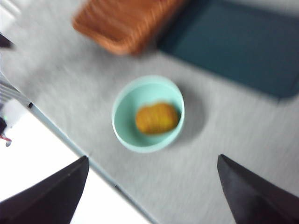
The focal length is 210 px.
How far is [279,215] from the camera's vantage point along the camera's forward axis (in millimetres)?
71

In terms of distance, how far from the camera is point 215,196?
0.982 feet

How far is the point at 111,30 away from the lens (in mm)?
478

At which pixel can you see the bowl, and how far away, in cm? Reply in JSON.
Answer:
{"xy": [122, 126], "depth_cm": 34.8}

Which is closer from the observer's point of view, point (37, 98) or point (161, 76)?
point (161, 76)

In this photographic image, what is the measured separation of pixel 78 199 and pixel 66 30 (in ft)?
1.792

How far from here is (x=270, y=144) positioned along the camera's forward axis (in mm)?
298

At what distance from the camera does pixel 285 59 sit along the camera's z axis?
32.7cm

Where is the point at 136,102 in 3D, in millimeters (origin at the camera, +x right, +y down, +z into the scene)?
(-30, -16, 375)

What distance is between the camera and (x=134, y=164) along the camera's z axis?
14.21 inches

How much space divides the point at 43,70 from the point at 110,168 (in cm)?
32.3

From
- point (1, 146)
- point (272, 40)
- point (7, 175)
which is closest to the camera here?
point (272, 40)

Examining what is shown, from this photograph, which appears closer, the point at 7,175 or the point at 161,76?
the point at 161,76

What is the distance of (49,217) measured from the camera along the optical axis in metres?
0.084

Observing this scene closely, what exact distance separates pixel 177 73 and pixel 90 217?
293 mm

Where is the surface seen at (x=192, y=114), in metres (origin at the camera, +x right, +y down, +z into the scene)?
(0.066, 0.006, 0.355)

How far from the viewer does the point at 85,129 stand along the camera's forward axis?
1.382 feet

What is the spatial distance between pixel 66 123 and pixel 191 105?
0.866 ft
